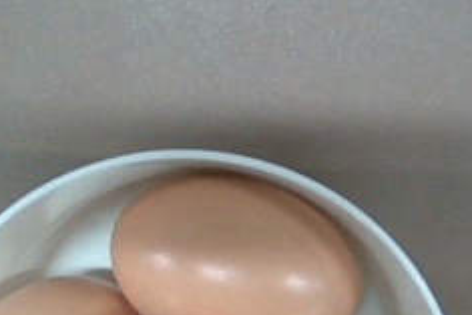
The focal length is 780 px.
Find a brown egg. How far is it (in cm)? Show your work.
Position in the image: (227, 249)
Edges: (118, 223), (359, 301)
Apparent size = √((359 − 118)² + (301 − 223)²) = 253 px
True size ≈ 5.5 cm
Depth = focal length × true size / apparent size = 780 × 5.5 / 253 = 17.0 cm
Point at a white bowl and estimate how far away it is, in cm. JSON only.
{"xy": [53, 233], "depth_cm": 18.1}
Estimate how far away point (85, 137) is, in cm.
19.8
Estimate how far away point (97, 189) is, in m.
0.172
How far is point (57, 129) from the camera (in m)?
0.197
